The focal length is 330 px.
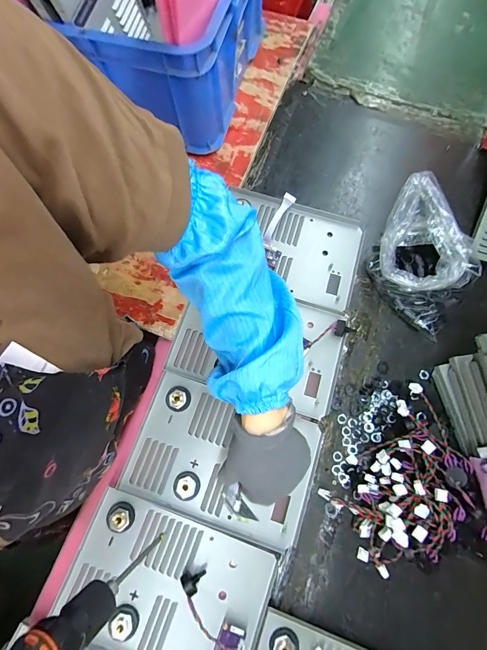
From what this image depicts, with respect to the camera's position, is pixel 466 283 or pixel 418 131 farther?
pixel 418 131

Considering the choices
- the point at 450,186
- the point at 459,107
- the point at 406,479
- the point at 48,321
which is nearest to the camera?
the point at 48,321

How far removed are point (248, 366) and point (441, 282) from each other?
37.5 cm

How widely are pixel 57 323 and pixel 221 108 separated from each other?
1.887 ft

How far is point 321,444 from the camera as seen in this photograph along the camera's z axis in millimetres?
509

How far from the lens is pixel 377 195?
0.641 m

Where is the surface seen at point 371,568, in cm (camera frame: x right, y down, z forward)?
(18.0, 34.1, 46.4)

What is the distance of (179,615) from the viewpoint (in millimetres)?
445

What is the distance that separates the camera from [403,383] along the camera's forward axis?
0.529 m

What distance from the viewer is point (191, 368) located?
1.743 ft

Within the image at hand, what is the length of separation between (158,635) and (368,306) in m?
0.573

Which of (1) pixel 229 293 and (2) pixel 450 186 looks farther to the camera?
(2) pixel 450 186

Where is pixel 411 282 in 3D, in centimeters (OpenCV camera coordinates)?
(26.1, -6.5, 51.0)

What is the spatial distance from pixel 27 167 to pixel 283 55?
0.812 m

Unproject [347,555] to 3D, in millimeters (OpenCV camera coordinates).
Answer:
(148, 326, 468)

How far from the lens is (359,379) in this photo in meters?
0.537

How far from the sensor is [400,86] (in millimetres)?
731

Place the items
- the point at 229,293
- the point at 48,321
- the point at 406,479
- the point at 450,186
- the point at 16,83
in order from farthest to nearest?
the point at 450,186 > the point at 406,479 > the point at 229,293 > the point at 48,321 > the point at 16,83

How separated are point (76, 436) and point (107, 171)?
20.6cm

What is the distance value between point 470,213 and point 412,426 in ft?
1.336

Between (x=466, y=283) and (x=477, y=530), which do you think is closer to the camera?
(x=477, y=530)

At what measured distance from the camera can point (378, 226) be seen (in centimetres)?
61.1

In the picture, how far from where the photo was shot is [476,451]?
46.6cm
